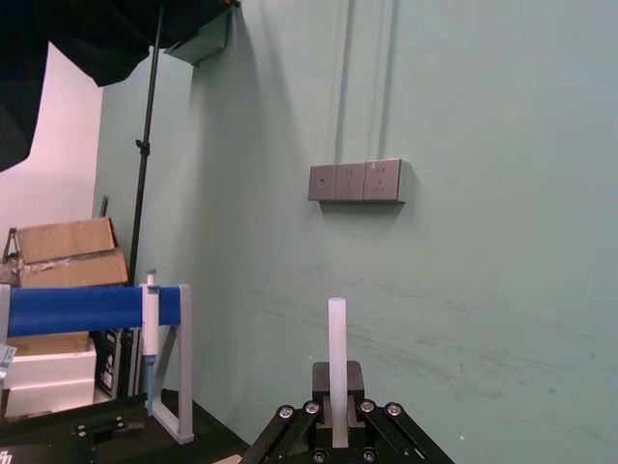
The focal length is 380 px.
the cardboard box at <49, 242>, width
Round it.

Best guess: 6 inches.

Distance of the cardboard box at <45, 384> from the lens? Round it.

Its depth is about 58 inches.

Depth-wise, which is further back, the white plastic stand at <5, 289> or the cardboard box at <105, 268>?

the cardboard box

